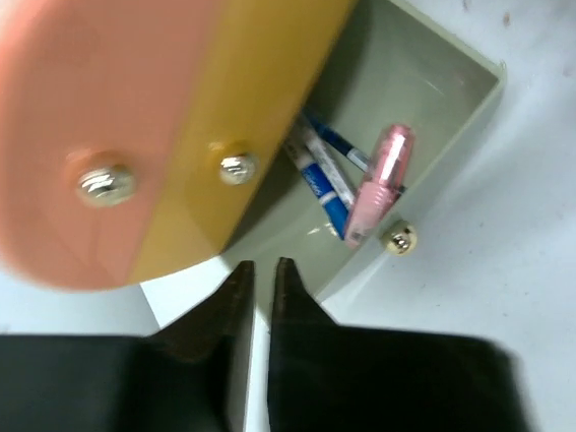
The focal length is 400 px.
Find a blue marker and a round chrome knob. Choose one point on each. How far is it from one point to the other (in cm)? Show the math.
Blue marker: at (295, 148), depth: about 31.5 cm
Round chrome knob: at (103, 187), depth: about 16.1 cm
Difference in the image plane: about 9.8 cm
Depth difference = 31.5 - 16.1 = 15.4 cm
Straight-line distance = sqrt(difference in the image plane^2 + depth difference^2) = sqrt(9.8^2 + 15.4^2) = 18.3 cm
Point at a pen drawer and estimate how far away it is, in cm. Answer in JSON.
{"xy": [396, 68], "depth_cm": 24.2}
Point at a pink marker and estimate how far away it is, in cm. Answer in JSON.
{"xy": [385, 174], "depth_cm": 26.2}
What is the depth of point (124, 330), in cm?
67.6
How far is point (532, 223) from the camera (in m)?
0.24
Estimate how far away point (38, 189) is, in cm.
15.6
